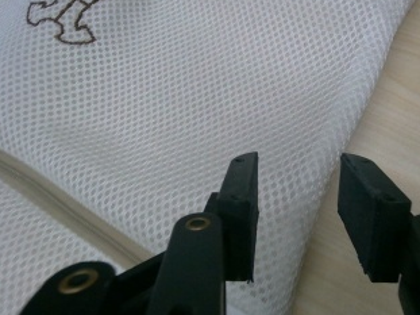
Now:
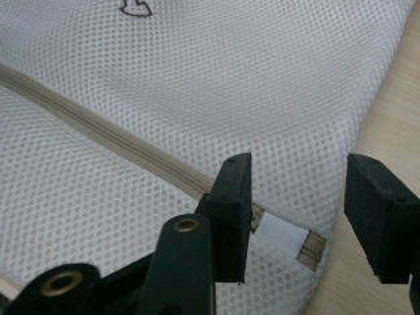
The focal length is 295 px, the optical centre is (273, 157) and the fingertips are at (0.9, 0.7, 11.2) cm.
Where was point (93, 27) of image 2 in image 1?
[25, 62]
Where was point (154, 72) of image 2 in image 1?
[98, 111]
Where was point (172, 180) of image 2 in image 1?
[108, 250]
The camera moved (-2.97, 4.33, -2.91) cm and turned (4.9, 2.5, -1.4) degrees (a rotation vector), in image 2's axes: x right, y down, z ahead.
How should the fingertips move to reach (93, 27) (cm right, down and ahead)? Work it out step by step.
In image 1: (25, 62)
Lens distortion: small
Without the rotation = (25, 62) rotated by (-4.9, -2.5, 1.4) degrees = (11, 80)
Shift in x = 11 - 93 = -82 px
Pixels from centre = 11 - 273 = -262 px
Depth = (focal length * move right - pixels from centre * move ahead) / shift = (295 * (-2.97) - (-262) * (-2.91)) / (-82) = (-876.15 - 762.42) / (-82) = -1638.57 / (-82) = 20.0 cm
Right of the camera = (x - centre x) * depth / focal length = (93 - 273) * 20.0 / 295 = -12.2 cm
Down from the camera = (y - centre y) * depth / focal length = (27 - 157) * 20.0 / 295 = -8.8 cm
From the fingertips = (right, down, depth) - fingertips = (-12.2, -8.8, 20.0) - (0.9, 0.7, 11.2) = (-13.1, -9.5, 8.8) cm
Would closing now pinch that exact spot? no
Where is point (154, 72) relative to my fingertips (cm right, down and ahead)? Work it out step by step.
In image 1: (98, 111)
Lens distortion: small
Without the rotation = (98, 111) rotated by (-4.9, -2.5, 1.4) degrees = (83, 131)
Shift in x = 83 - 154 = -71 px
Pixels from centre = 83 - 273 = -190 px
Depth = (focal length * move right - pixels from centre * move ahead) / shift = (295 * (-2.97) - (-190) * (-2.91)) / (-71) = (-876.15 - 552.9) / (-71) = -1429.05 / (-71) = 20.1 cm
Right of the camera = (x - centre x) * depth / focal length = (154 - 273) * 20.1 / 295 = -8.1 cm
Down from the camera = (y - centre y) * depth / focal length = (72 - 157) * 20.1 / 295 = -5.8 cm
From the fingertips = (right, down, depth) - fingertips = (-8.1, -5.8, 20.1) - (0.9, 0.7, 11.2) = (-9.0, -6.5, 8.9) cm
Would closing now pinch that exact spot? no
